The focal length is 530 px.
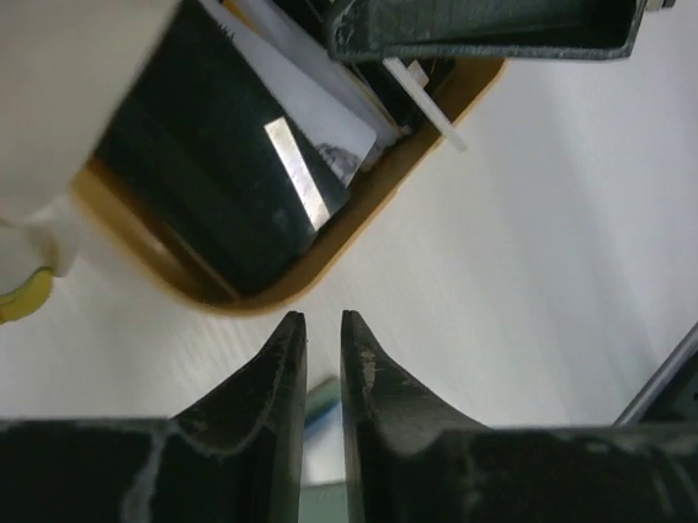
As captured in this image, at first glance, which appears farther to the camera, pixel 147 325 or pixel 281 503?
pixel 147 325

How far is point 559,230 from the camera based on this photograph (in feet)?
1.014

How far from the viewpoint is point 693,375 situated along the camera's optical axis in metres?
0.374

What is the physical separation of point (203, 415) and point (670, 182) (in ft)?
1.272

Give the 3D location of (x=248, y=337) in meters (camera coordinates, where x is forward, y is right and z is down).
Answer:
(0.211, -0.040, 0.030)

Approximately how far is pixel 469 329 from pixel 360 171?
109 mm

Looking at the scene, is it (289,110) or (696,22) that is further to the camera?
(696,22)

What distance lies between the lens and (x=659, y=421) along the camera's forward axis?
0.356m

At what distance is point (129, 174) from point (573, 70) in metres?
0.263

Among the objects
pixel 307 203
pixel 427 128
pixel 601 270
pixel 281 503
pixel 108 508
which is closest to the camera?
pixel 108 508

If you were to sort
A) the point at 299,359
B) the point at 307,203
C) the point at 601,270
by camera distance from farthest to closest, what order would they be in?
the point at 601,270 → the point at 307,203 → the point at 299,359

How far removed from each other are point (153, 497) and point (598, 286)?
34.0cm

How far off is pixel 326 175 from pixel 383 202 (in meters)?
0.023

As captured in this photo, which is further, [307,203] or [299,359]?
[307,203]

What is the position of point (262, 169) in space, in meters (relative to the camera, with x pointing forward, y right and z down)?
(0.181, -0.030, -0.032)

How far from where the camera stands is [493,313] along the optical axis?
0.283m

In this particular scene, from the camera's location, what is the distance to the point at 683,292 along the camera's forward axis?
383mm

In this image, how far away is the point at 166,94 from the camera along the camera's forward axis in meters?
0.164

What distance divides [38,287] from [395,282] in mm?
194

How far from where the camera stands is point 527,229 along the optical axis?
11.60 inches

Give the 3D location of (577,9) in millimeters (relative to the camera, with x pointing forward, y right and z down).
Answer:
(142, 61, -67)

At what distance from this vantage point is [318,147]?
19.2 cm

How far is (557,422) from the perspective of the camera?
313 mm
